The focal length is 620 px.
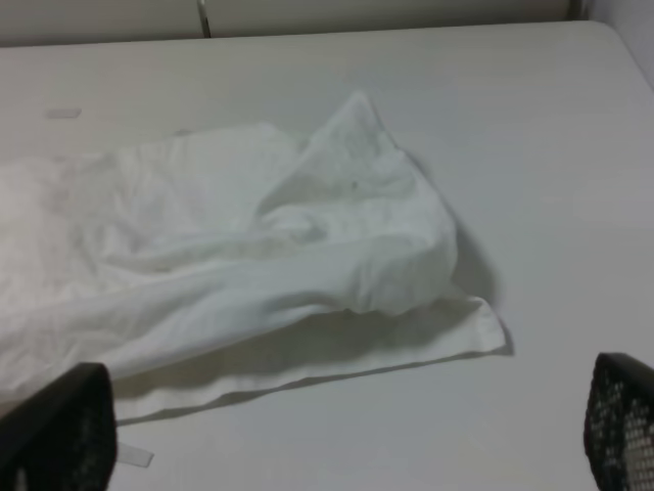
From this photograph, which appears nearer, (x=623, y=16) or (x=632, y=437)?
(x=632, y=437)

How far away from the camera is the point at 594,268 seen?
0.458m

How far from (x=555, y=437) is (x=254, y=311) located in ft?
0.642

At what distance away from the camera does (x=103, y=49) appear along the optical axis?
65.5 centimetres

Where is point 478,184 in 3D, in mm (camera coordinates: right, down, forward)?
(124, -51, 517)

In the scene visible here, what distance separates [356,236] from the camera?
43.6cm

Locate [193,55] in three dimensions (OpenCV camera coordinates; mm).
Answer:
(-140, -196, 646)

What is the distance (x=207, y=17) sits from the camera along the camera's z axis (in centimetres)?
66.5

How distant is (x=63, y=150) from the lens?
552mm

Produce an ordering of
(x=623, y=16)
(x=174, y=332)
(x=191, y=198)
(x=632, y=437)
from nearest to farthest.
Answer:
(x=632, y=437) < (x=174, y=332) < (x=191, y=198) < (x=623, y=16)

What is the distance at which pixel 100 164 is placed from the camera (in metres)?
0.514

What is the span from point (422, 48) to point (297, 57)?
129 mm

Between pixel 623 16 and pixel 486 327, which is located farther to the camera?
pixel 623 16

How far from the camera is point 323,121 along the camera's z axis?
574 mm

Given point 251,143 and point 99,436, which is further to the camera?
point 251,143

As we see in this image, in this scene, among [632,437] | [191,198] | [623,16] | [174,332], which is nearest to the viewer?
[632,437]

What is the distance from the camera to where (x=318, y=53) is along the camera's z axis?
0.645 m

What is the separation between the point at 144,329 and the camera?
392 mm

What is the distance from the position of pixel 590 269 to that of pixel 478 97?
0.699 feet

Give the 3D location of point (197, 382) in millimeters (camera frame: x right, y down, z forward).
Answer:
(-84, 87, 399)

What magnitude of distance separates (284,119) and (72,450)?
0.492 m

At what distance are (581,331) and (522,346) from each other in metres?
0.043

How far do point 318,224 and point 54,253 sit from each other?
0.645 ft
